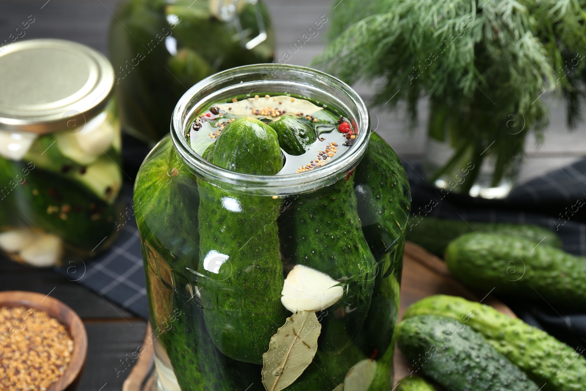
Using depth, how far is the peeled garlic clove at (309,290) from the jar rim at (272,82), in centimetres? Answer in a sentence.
It comes to 10.6 centimetres.
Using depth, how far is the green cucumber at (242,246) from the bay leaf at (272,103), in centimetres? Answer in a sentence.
It comes to 8.1 centimetres.
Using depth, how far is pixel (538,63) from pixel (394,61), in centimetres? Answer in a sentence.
It comes to 8.7 centimetres.
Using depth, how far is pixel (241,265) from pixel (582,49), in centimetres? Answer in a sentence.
It comes to 28.1 centimetres.
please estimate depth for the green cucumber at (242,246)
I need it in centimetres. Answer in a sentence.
It's roughly 38.6 centimetres from the lens.
